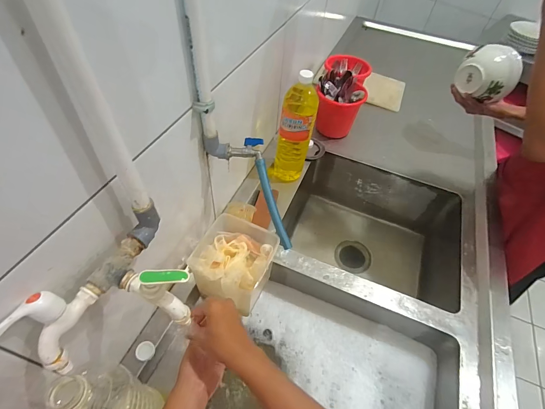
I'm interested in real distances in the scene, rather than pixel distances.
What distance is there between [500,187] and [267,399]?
833 millimetres

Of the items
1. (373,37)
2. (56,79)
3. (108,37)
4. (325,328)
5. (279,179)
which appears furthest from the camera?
(373,37)

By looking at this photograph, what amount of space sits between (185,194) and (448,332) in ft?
2.065

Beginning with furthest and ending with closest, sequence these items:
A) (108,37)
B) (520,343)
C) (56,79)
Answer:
(520,343), (108,37), (56,79)

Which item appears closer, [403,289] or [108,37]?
[108,37]

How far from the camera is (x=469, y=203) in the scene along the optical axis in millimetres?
896

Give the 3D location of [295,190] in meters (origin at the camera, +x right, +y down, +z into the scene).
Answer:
(0.066, -0.040, 0.876)

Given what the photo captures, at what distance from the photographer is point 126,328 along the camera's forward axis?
53.6 cm

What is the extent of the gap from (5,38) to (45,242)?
193 mm

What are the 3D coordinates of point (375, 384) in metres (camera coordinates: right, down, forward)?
(0.230, 0.400, 0.668)

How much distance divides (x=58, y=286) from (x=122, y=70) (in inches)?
10.24

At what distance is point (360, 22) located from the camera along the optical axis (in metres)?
1.726

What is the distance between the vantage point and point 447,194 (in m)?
0.930

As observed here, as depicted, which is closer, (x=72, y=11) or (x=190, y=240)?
(x=72, y=11)

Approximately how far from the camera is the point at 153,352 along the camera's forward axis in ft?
1.866

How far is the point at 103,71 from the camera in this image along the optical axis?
322 mm

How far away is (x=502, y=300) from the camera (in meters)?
0.675

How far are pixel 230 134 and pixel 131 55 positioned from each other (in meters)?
0.341

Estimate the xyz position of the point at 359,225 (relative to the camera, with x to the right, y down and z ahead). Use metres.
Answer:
(0.313, 0.076, 1.081)

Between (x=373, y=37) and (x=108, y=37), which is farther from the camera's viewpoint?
(x=373, y=37)

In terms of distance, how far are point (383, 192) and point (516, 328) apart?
122.1cm

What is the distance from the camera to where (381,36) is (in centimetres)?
173.7

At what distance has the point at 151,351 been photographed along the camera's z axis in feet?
1.860
